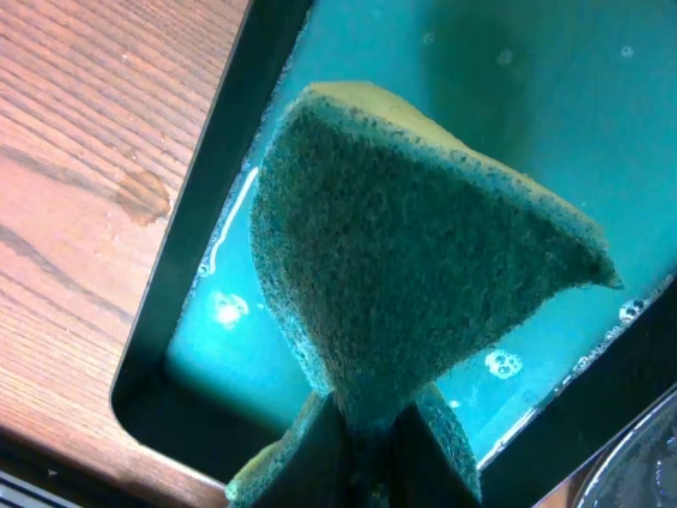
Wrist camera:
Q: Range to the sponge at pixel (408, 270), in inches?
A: 2.9 in
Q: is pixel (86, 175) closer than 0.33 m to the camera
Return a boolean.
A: True
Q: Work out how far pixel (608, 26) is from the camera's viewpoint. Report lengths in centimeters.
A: 14.9 cm
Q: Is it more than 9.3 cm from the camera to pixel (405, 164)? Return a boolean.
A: False
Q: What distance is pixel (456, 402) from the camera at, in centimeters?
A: 22.5 cm
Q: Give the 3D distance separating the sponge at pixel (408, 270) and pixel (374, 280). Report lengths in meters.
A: 0.006 m
